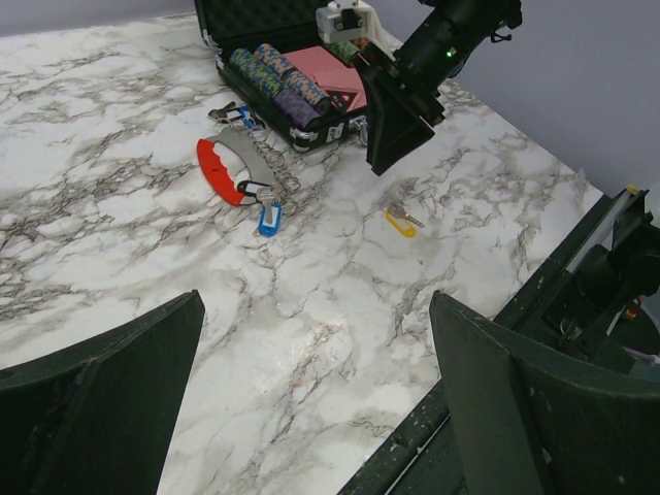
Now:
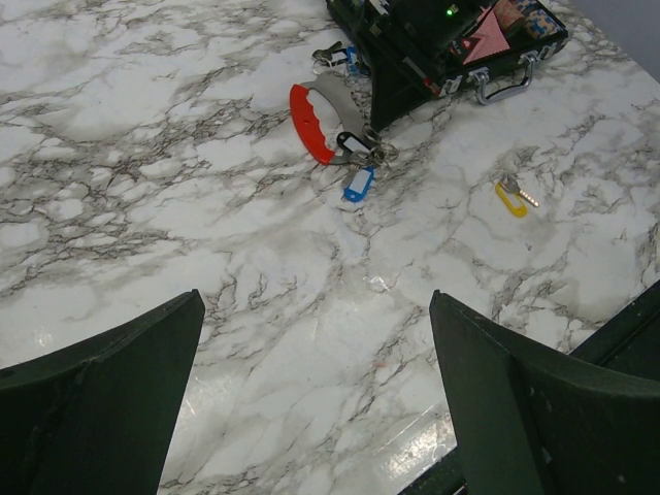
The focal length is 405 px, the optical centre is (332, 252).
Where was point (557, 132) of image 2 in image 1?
[432, 164]
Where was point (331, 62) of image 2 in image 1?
[228, 119]
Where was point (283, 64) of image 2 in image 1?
[180, 124]
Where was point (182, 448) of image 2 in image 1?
out of view
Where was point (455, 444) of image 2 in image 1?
[374, 450]
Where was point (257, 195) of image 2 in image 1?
[162, 242]
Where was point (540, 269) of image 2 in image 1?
[433, 279]
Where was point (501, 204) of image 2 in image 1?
[392, 228]
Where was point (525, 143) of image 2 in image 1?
[407, 176]
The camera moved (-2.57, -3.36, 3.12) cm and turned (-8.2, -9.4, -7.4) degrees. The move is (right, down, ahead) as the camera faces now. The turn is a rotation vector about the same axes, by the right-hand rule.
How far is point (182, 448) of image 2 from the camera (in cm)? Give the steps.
In image 1: out of view, so can't triangulate
Depth: about 30.8 cm
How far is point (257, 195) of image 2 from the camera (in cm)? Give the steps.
In image 1: (162, 242)
Lens distortion: small
Corrected for the turn = (162, 242) rotated by (8.2, 9.4, 7.4) degrees = (240, 168)
Parallax in y = 168 - 195 = -27 px
Pixels from centre = 168 - 252 = -84 px
Depth = (focal length * move down - pixels from centre * move ahead) / parallax = (405 * (-3.36) - (-84) * 3.12) / (-27) = (-1360.8 - (-262.08)) / (-27) = -1098.72 / (-27) = 40.7 cm
